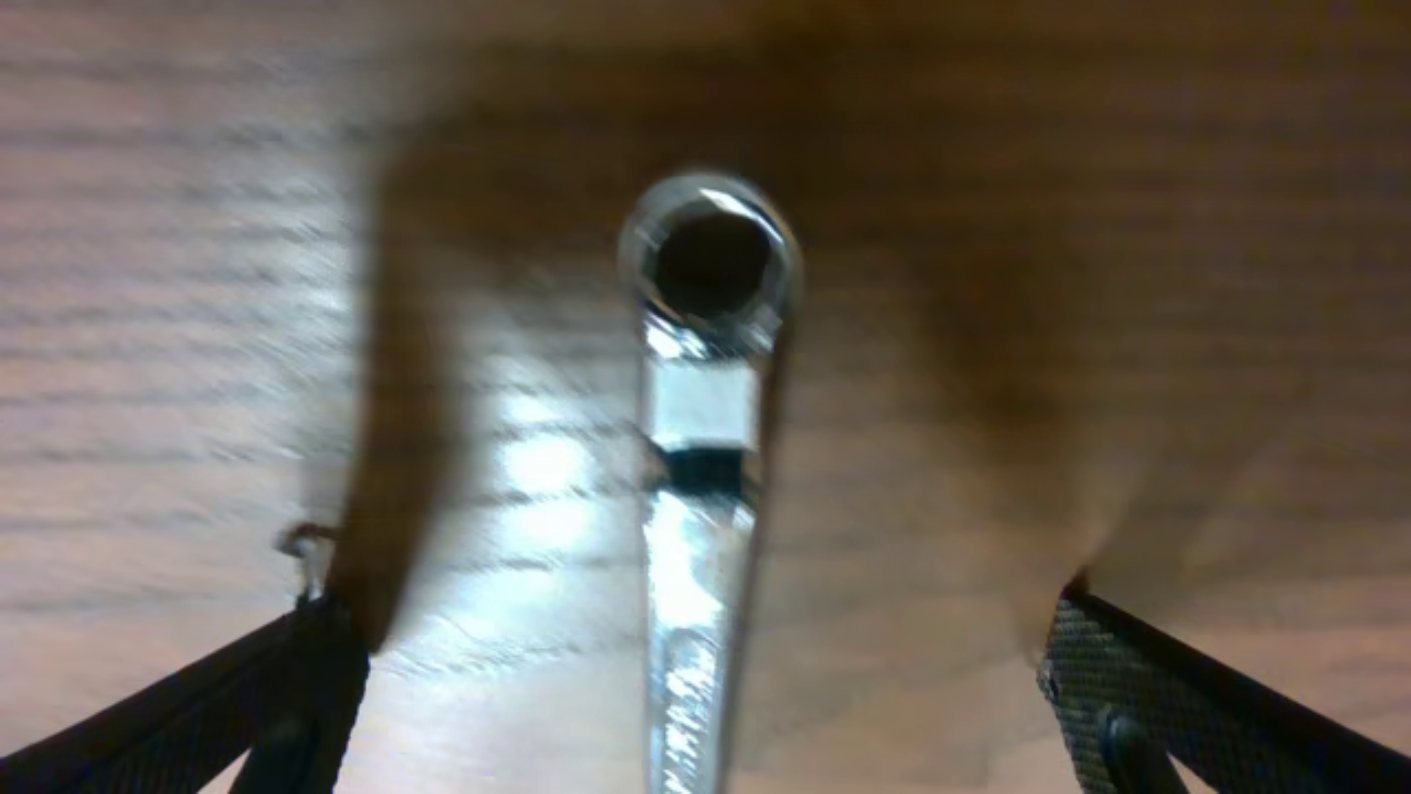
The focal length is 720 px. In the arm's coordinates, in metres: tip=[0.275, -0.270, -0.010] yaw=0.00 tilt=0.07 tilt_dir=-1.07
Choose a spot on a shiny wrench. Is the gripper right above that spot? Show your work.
Shiny wrench: at (708, 349)
Spot straight below the gripper: (697, 656)
Gap right in the image ≈ 0.001 m
Gap up in the image ≈ 0.045 m
Image right, in the arm's axes = (cos(yaw), sin(yaw)) = (cos(0.00), sin(0.00)) = (1.000, 0.000)
Image up, in the arm's axes = (-sin(yaw), cos(yaw)) = (0.000, 1.000)
Move = gap right × image right + gap up × image up = 0.001 × (1.000, 0.000) + 0.045 × (0.000, 1.000) = (0.001, 0.045) m
Goal = tip + move = (0.275, -0.270) + (0.001, 0.045) = (0.276, -0.225) m
Length of the move = √(0.001² + 0.045²) = 0.045 m
Lined up (within 0.02 m)? 0.045 ≥ 0.02, so no
